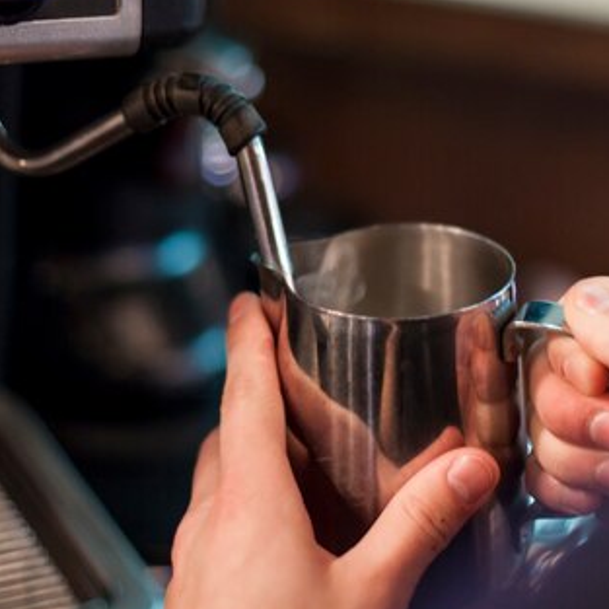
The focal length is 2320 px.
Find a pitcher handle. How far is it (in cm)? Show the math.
Location: (530, 512)
Edges: (530, 302), (543, 580)
Apparent size = √((543 − 530)² + (580 − 302)²) = 278 px
True size ≈ 9.0 cm
Distance from the camera = focal length × true size / apparent size = 2320 × 9.0 / 278 = 75.1 cm
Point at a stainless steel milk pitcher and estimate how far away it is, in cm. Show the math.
Location: (413, 384)
Edges: (362, 228), (479, 590)
Apparent size = √((479 − 362)² + (590 − 228)²) = 380 px
True size ≈ 11.8 cm
Distance from the camera = focal length × true size / apparent size = 2320 × 11.8 / 380 = 72.0 cm
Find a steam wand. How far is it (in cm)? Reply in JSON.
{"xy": [137, 121], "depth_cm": 73.1}
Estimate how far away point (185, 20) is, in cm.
75.1
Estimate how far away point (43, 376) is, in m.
1.064
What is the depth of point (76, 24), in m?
0.727
